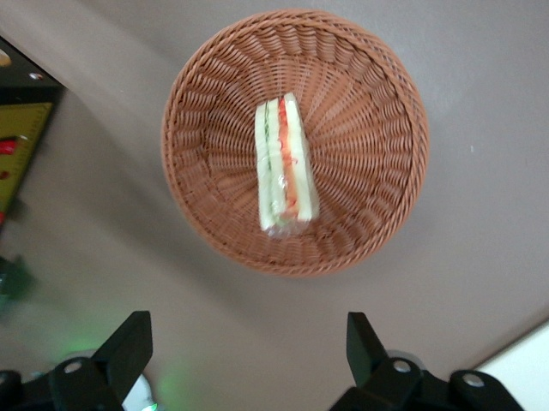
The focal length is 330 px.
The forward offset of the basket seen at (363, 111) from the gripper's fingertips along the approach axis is 23.4 centimeters.
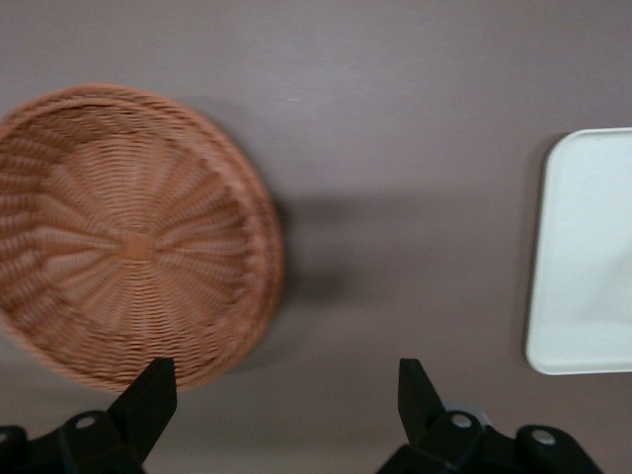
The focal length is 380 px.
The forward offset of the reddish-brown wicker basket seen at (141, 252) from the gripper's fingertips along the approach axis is 22.9 centimeters.
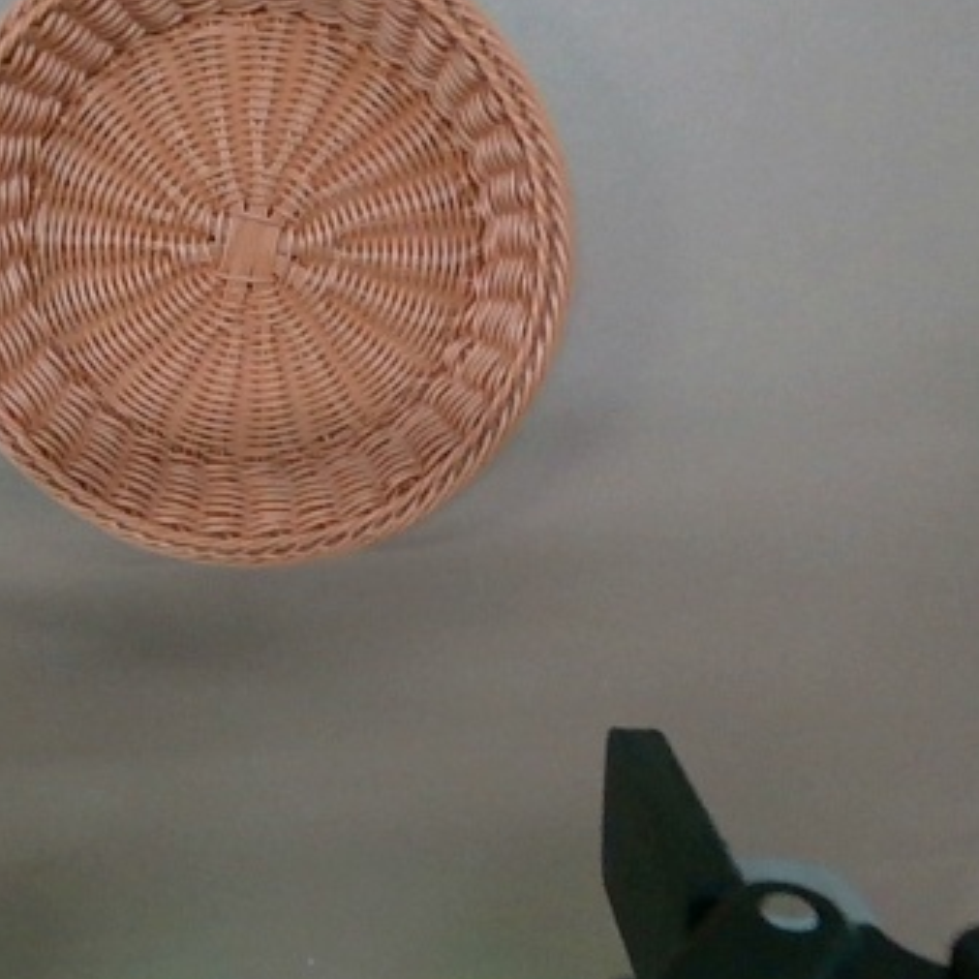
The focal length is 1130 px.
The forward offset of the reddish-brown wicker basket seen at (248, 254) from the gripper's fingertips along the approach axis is 39.9 centimeters.
